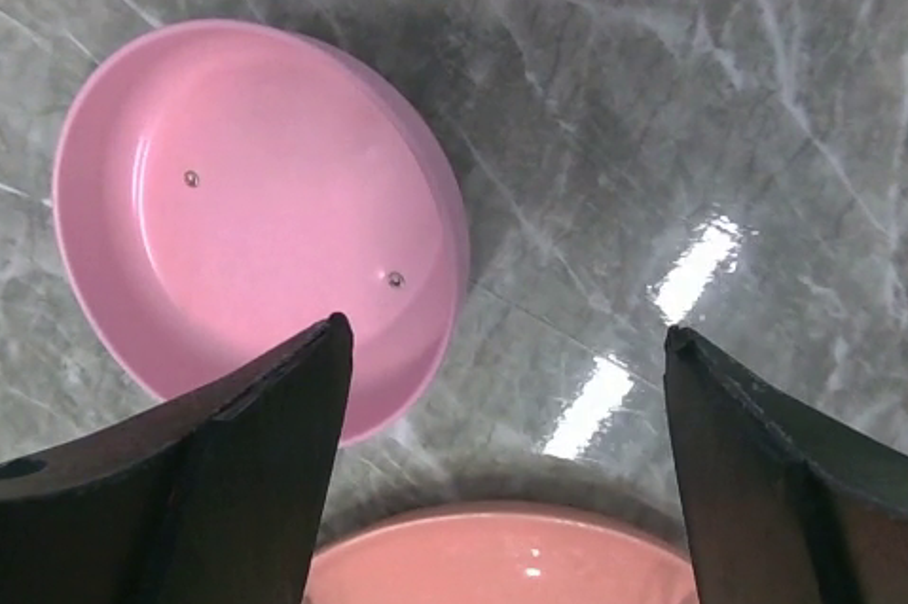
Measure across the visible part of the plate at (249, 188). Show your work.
True span ≈ 11.0 cm
Edge pixels: (53, 174), (466, 273)
Apparent span = √((466 − 53)² + (273 − 174)²) = 425 px
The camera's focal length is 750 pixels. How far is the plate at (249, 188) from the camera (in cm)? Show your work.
Distance from the camera = focal length × true span / apparent span = 750 × 11.0 / 425 = 19.4 cm
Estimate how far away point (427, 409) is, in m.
0.234
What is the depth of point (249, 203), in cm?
20.6
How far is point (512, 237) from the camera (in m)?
0.214
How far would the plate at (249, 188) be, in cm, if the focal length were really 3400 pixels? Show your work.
Distance from the camera = focal length × true span / apparent span = 3400 × 11.0 / 425 = 88.0 cm
